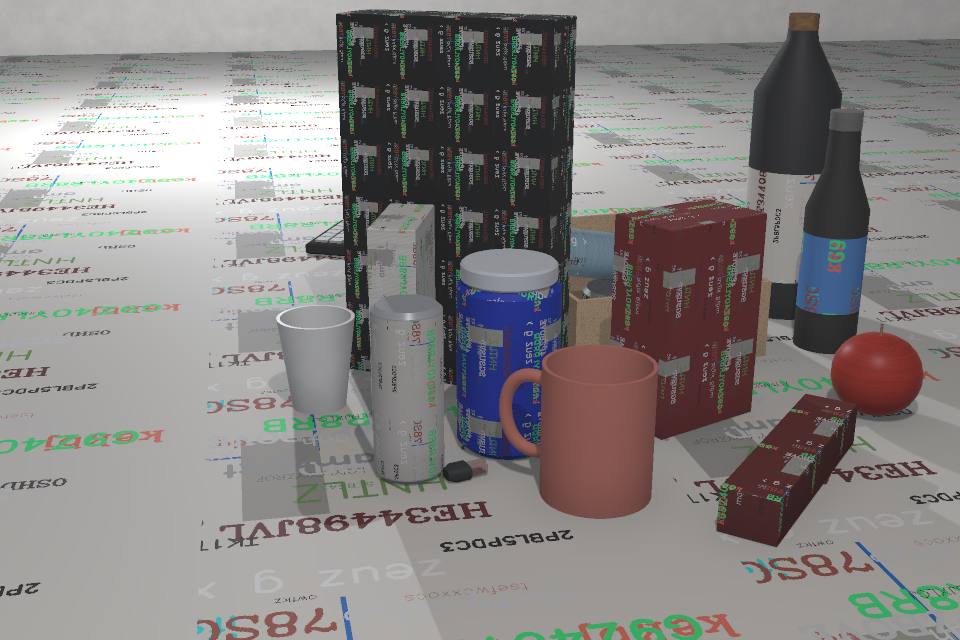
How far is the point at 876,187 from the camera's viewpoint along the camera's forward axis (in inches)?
73.44

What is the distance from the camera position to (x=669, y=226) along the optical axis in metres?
0.900

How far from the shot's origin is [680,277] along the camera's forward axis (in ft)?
2.969

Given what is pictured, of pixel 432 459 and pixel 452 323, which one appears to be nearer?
pixel 432 459

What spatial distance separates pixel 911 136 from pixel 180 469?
1.861 metres

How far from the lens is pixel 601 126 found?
7.978 ft

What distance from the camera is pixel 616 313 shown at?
3.151 feet

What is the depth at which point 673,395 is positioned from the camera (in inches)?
36.87

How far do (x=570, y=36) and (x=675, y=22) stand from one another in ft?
10.949

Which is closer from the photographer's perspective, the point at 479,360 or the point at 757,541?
the point at 757,541

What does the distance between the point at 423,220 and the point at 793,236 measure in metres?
0.456

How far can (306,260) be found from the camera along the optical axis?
144.9cm

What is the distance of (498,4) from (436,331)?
10.960ft

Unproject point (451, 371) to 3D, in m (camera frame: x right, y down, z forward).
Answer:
(-0.026, 0.046, 1.053)

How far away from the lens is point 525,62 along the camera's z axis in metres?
0.941

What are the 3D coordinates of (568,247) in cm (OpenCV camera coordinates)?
(7.8, -6.4, 103.0)

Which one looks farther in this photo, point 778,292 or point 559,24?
point 778,292
